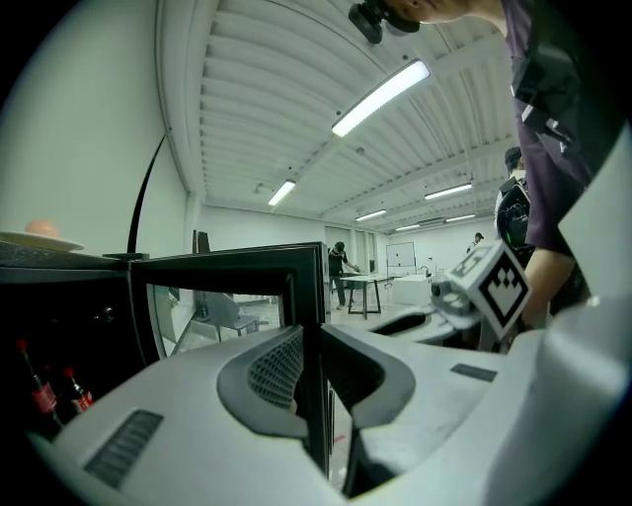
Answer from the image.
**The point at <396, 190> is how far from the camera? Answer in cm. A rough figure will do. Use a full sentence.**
The distance between the lens and the point at <396, 190> is 341 centimetres.

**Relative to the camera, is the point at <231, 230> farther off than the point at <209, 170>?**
yes

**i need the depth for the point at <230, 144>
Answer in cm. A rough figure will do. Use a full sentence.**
The range from the camera to the point at <230, 144> is 186 centimetres.

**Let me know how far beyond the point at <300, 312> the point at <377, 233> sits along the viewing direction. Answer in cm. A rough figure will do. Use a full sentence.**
From the camera, the point at <377, 233> is more distant than the point at <300, 312> by 489 centimetres.

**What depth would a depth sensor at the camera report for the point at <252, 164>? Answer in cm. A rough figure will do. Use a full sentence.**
Seen from the camera, the point at <252, 164> lies at a depth of 245 centimetres.

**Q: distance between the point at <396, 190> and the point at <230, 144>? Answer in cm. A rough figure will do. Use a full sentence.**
The estimated distance from the point at <230, 144> to the point at <396, 190> is 376 centimetres.

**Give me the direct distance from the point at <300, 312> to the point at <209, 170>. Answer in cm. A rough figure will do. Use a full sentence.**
From the point at <300, 312> to the point at <209, 170> it is 348 centimetres.

